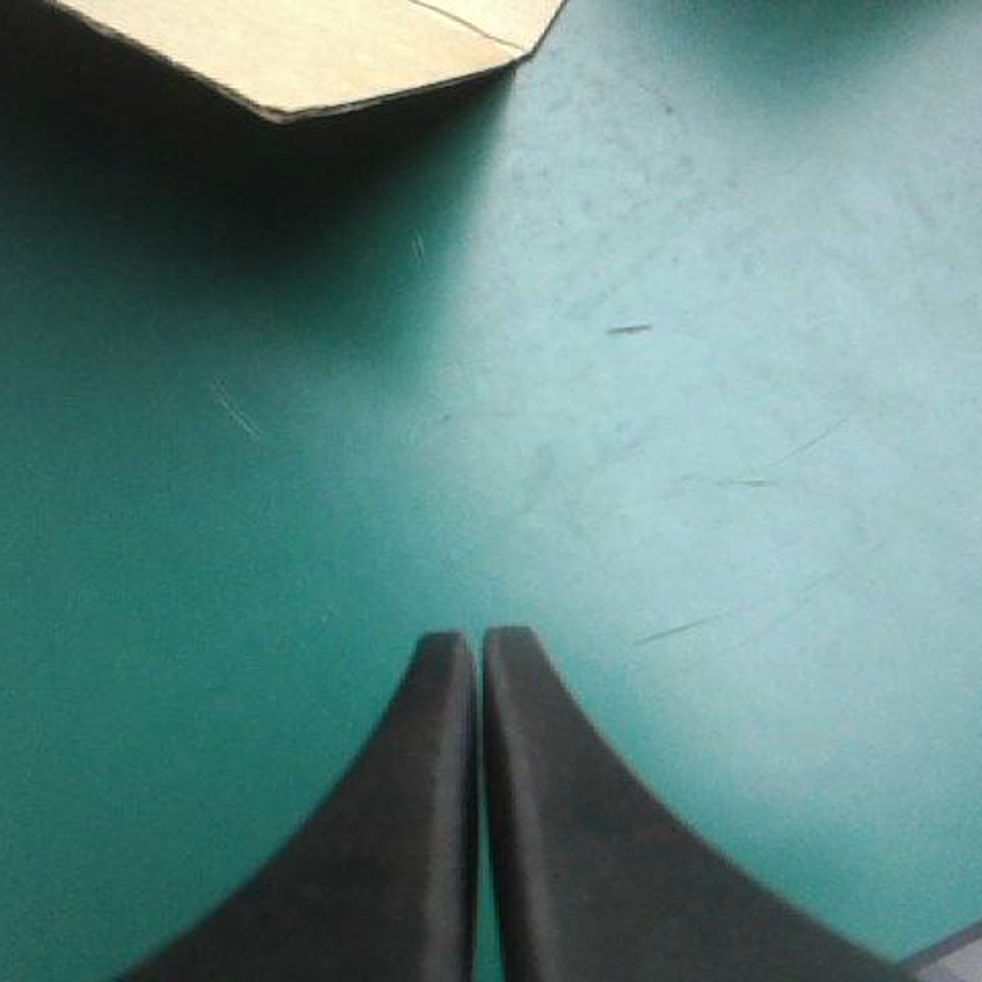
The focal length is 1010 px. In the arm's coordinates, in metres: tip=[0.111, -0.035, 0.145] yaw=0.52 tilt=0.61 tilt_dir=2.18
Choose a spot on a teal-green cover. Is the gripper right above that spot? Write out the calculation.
Teal-green cover: at (739, 410)
Going straight down, the gripper lands at: (499, 699)
Gap right in the picture ≈ 0.050 m
Gap up in the picture ≈ 0.055 m
Picture right, in the arm's axes = (cos(yaw), sin(yaw)) = (cos(0.52), sin(0.52)) = (0.868, 0.497)
Picture up, in the arm's axes = (-sin(yaw), cos(yaw)) = (-0.497, 0.868)
Move = gap right · picture right + gap up · picture up = 0.050 · (0.868, 0.497) + 0.055 · (-0.497, 0.868) = (0.016, 0.073) m
New position = tip + move = (0.111, -0.035) + (0.016, 0.073) = (0.127, 0.038) m
Distance to move = √(0.016² + 0.073²) = 0.075 m
Lined up (within 0.02 m)? 0.075 ≥ 0.02, so no
